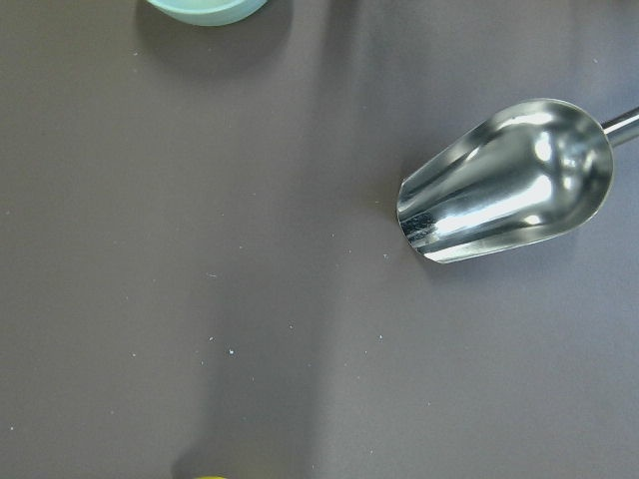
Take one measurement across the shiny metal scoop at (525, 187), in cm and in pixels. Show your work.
True size ≈ 9.7 cm
Edge pixels: (500, 110), (543, 239)
Size in the image = sqrt((543 - 500)^2 + (239 - 110)^2) = 136 px
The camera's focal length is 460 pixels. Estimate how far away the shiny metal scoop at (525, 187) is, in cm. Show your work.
Distance = focal length * true size / size in the image = 460 * 9.7 / 136 = 32.8 cm
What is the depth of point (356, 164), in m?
0.373
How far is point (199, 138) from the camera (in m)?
0.384
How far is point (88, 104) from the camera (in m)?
0.393
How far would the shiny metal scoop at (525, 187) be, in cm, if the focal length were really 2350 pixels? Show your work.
Distance = focal length * true size / size in the image = 2350 * 9.7 / 136 = 167.6 cm
